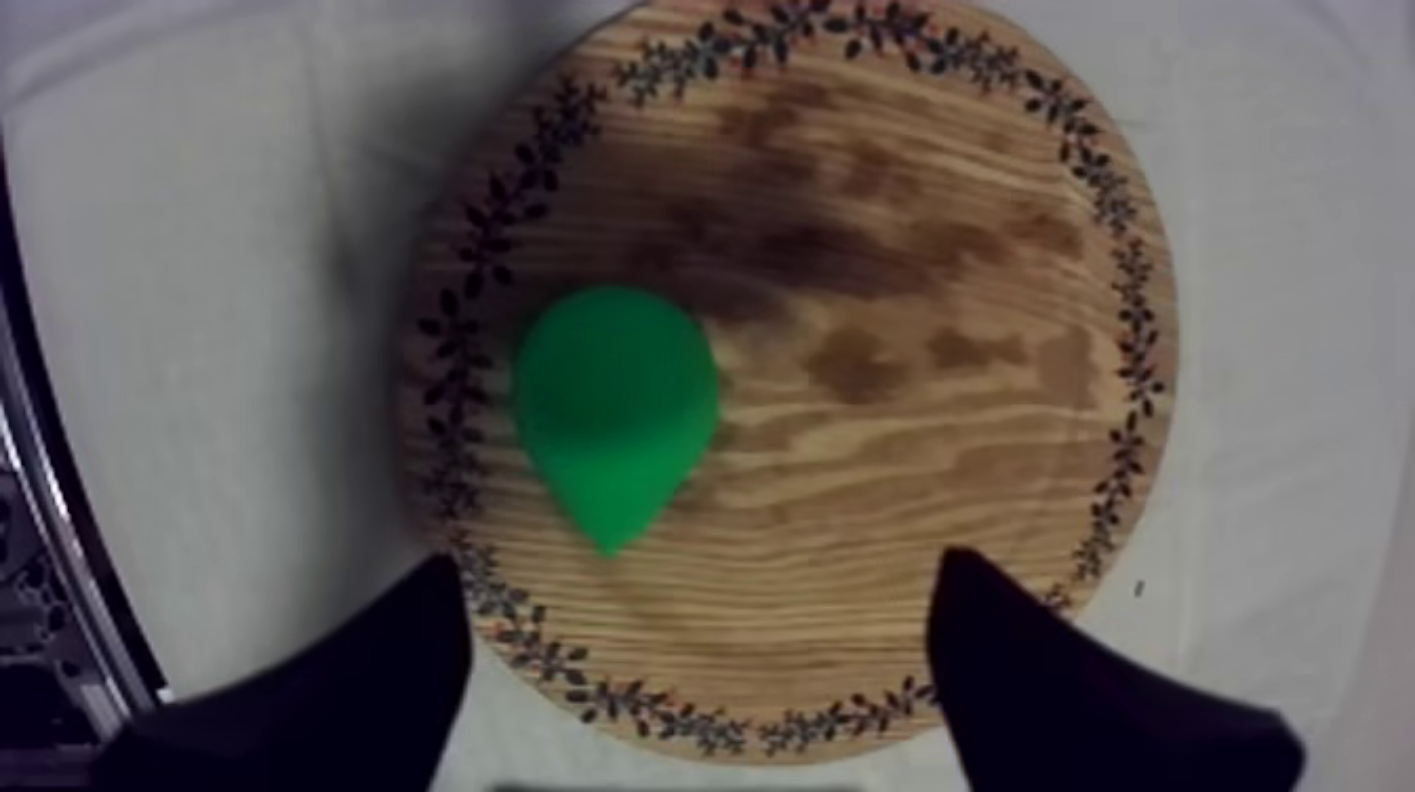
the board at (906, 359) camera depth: 29.2 centimeters
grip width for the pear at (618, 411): 6.1 centimeters
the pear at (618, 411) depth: 22.0 centimeters
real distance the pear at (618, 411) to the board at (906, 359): 12.0 centimeters
